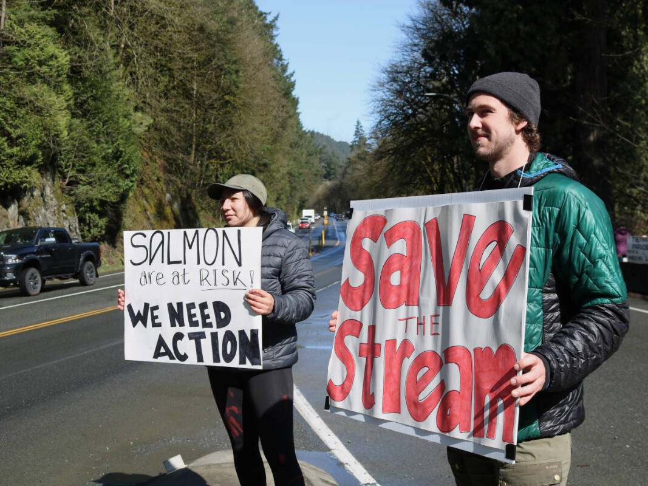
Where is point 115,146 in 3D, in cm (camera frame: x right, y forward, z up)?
(-938, 2955, 434)

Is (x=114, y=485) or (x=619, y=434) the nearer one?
(x=114, y=485)

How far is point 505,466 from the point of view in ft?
7.32

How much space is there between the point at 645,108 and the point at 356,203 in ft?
63.4

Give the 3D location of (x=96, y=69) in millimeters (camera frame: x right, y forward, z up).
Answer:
(-10016, 28840, 7625)

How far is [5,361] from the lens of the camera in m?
8.73

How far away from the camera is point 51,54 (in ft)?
78.9

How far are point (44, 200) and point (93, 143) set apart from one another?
3595mm

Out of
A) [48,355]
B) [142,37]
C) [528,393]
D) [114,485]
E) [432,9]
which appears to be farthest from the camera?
[432,9]

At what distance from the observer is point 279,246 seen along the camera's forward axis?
140 inches

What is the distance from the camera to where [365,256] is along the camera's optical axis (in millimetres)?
2550

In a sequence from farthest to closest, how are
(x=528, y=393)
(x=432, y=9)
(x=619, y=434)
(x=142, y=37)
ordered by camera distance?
1. (x=432, y=9)
2. (x=142, y=37)
3. (x=619, y=434)
4. (x=528, y=393)

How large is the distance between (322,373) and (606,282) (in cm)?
624

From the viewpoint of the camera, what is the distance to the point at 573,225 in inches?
80.4

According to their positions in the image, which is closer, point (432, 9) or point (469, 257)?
point (469, 257)

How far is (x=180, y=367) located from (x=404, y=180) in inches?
1483

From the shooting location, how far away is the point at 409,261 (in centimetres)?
242

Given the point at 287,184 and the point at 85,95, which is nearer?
the point at 85,95

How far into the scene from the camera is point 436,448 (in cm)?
538

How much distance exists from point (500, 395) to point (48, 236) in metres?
18.1

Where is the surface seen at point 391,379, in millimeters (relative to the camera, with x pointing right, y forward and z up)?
(244, 2378, -496)

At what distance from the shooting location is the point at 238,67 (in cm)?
4416

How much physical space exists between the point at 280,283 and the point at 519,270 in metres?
1.74
